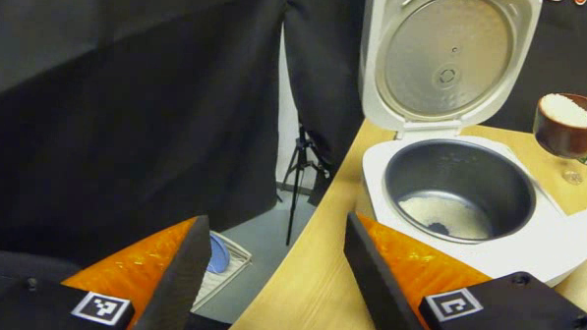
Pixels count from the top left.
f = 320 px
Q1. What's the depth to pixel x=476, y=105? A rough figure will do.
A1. 0.41 meters

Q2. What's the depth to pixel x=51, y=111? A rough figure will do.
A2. 0.37 meters

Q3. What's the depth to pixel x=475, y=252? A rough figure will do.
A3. 0.26 meters

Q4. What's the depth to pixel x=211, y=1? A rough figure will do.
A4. 0.60 meters

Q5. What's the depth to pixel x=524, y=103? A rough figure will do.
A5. 0.71 meters

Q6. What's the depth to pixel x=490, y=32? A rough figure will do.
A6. 0.31 meters

